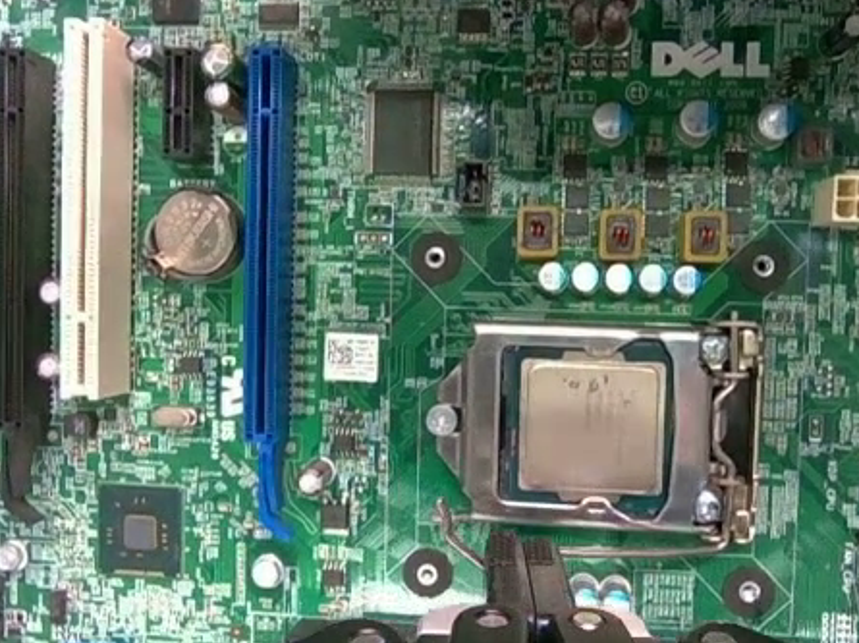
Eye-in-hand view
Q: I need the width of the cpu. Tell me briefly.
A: About 0.032 metres across.
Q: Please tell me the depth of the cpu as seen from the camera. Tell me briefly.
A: Looks like 0.174 metres.
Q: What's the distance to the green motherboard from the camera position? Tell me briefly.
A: 0.181 metres, roughly.
